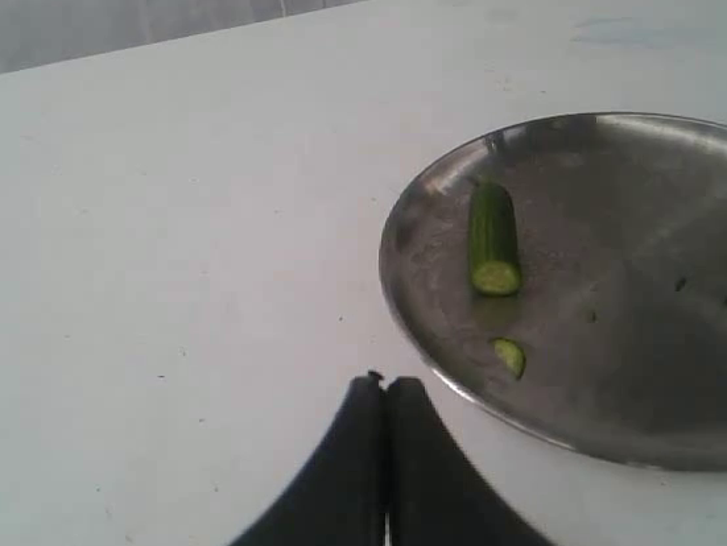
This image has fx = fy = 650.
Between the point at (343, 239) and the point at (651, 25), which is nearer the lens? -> The point at (343, 239).
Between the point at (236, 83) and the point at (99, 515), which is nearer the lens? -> The point at (99, 515).
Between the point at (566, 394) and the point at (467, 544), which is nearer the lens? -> The point at (467, 544).
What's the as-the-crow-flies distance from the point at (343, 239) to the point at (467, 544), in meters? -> 0.326 metres.
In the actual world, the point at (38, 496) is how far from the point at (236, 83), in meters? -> 0.420 metres.
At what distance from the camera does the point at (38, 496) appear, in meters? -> 0.275 metres.
